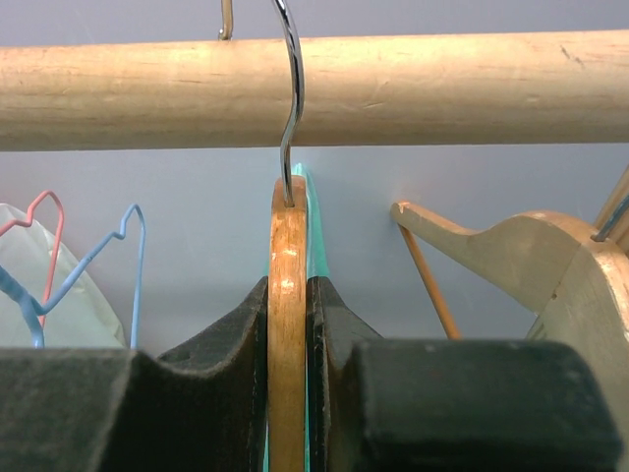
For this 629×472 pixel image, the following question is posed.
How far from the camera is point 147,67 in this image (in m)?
0.10

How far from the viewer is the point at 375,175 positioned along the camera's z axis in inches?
13.91

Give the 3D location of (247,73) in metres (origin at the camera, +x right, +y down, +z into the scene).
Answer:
(-0.017, -0.042, 0.098)

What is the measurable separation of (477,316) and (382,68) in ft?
1.41

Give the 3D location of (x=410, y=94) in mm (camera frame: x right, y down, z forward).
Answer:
(24, -37, 98)

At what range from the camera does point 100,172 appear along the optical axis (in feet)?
1.24

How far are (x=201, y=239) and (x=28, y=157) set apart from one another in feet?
0.60

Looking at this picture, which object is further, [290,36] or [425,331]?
[425,331]

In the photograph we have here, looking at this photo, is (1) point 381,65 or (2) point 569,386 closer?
(2) point 569,386

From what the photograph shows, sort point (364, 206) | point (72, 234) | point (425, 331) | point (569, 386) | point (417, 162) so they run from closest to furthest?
point (569, 386), point (417, 162), point (364, 206), point (72, 234), point (425, 331)

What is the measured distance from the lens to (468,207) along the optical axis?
369 millimetres

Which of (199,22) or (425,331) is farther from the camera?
(425,331)

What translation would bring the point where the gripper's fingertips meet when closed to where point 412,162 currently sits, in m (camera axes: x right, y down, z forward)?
(0.094, -0.085, 0.193)

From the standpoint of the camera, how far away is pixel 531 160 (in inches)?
13.31

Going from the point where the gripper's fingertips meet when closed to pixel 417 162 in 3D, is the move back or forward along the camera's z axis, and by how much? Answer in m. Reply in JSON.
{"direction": "forward", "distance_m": 0.193}

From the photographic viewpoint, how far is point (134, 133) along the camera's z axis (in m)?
0.11

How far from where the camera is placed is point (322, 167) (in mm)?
354

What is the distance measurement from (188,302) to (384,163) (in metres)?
0.30

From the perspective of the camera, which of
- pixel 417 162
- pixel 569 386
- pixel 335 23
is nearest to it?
pixel 569 386

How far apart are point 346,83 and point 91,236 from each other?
41.6 centimetres

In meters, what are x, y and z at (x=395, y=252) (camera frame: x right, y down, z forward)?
(0.085, 0.013, 0.409)

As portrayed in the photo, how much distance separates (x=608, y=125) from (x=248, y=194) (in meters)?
0.31

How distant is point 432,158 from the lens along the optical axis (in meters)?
0.34

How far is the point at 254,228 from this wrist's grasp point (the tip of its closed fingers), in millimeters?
261

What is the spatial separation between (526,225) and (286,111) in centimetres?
13.4

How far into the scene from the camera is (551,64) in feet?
0.31

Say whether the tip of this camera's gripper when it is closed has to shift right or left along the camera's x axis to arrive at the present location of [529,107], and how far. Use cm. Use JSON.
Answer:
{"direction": "right", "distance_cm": 6.3}
